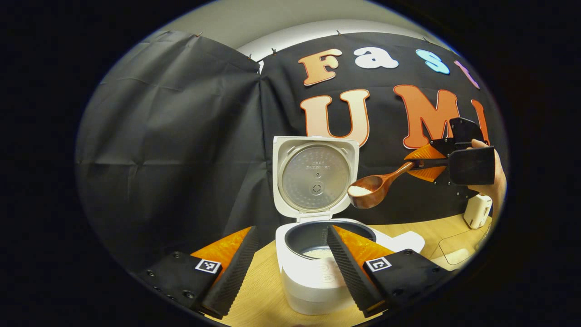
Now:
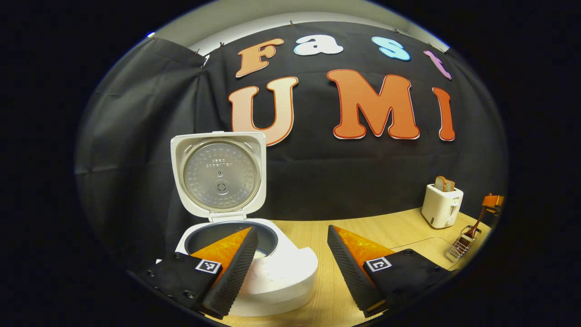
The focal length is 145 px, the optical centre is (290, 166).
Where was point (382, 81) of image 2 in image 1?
[436, 96]
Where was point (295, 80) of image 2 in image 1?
[366, 92]
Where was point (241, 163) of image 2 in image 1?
[338, 167]
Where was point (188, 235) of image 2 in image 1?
[285, 234]
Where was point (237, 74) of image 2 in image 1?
[305, 82]
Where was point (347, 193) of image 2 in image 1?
[409, 198]
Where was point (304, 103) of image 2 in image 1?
[377, 115]
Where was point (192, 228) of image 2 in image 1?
[283, 227]
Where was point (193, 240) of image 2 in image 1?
[292, 239]
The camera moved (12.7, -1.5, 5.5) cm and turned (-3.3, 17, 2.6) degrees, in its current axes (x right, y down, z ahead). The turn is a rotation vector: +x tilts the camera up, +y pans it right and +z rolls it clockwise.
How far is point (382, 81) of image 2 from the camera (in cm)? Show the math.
Match in image 1: (436, 96)
Lens distortion: too large to triangulate
Depth ≈ 34.6 cm
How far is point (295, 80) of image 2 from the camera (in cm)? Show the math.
Match in image 1: (366, 92)
Lens distortion: too large to triangulate
Depth ≈ 43.9 cm
